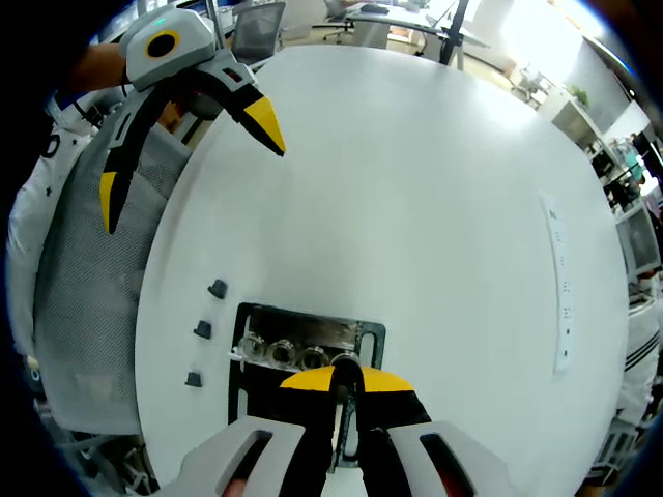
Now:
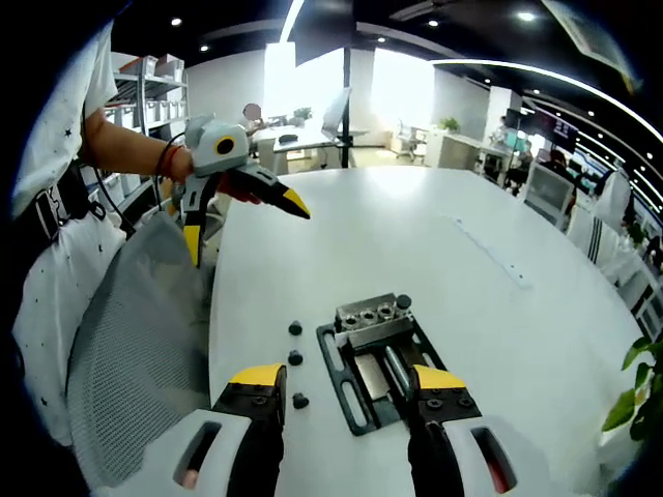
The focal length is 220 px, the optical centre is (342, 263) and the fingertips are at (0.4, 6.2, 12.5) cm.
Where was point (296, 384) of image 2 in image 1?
[198, 361]
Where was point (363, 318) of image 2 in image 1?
[271, 353]
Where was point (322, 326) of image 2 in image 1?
[248, 304]
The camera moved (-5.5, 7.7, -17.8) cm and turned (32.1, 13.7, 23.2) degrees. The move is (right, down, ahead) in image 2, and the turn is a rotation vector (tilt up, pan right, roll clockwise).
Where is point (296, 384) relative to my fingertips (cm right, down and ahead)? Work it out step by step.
Match in image 1: (198, 361)
Lens distortion: too large to triangulate
Depth ~ 22.7 cm
Right of the camera ~ -5.4 cm
Down from the camera ~ 14.2 cm
From the fingertips = (right, down, depth) - fingertips = (-5.4, 14.2, 22.7) - (0.4, 6.2, 12.5) = (-5.8, 8.0, 10.2) cm
Would closing now pinch that exact spot? no
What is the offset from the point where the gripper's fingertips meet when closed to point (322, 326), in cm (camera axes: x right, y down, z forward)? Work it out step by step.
Match in image 1: (248, 304)
Lens distortion: small
Corrected for the turn = (248, 304) rotated by (-32.1, -13.7, -23.2) degrees = (190, 570)
Shift in y = 570 - 326 = 244 px
Pixels from centre = 570 - 263 = 307 px
Depth = (focal length * move down - pixels from centre * move ahead) / shift = (220 * 7.7 - 307 * (-17.8)) / 244 = (1694 - (-5464.6)) / 244 = 7158.6 / 244 = 29.3 cm
Right of the camera ~ -2.7 cm
Down from the camera ~ 8.7 cm
From the fingertips = (right, down, depth) - fingertips = (-2.7, 8.7, 29.3) - (0.4, 6.2, 12.5) = (-3.1, 2.5, 16.8) cm
Would closing now pinch that exact spot? no
